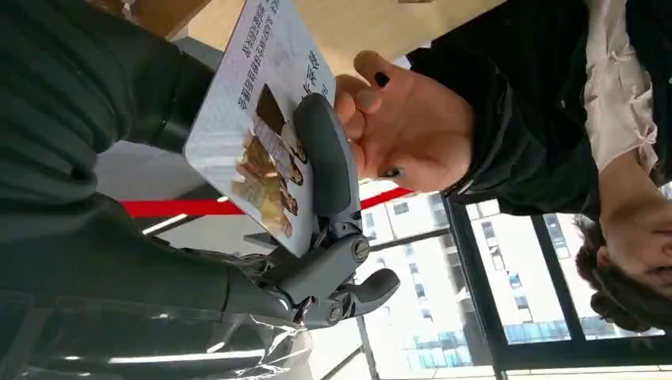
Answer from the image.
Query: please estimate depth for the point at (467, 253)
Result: 308.6 cm
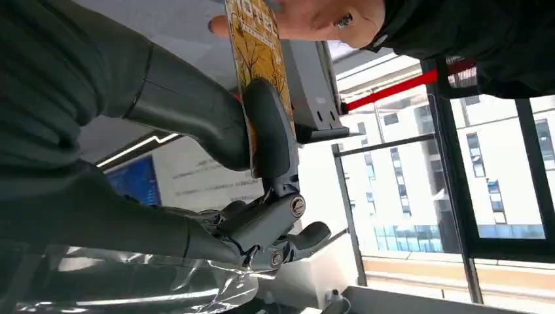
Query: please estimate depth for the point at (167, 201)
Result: 519.1 cm
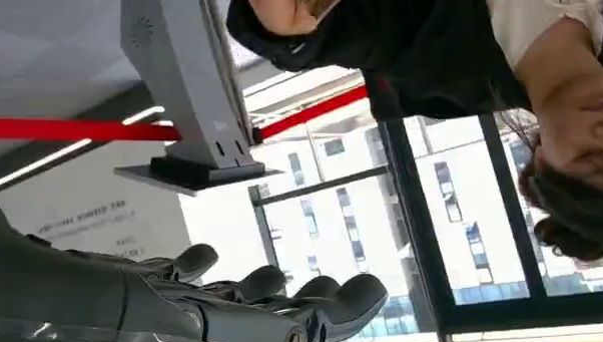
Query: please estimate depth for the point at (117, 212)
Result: 338.7 cm
